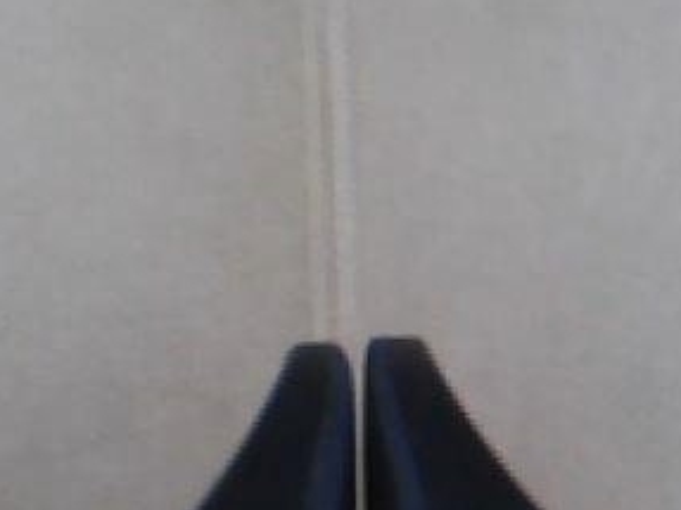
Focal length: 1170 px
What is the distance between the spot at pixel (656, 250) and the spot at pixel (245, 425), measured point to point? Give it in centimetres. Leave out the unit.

10

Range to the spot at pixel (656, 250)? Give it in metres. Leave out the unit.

0.27

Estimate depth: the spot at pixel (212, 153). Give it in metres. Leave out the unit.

0.29

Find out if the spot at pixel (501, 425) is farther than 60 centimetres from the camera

no

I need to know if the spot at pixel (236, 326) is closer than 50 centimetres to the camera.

yes

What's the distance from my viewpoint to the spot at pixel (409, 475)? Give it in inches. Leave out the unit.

4

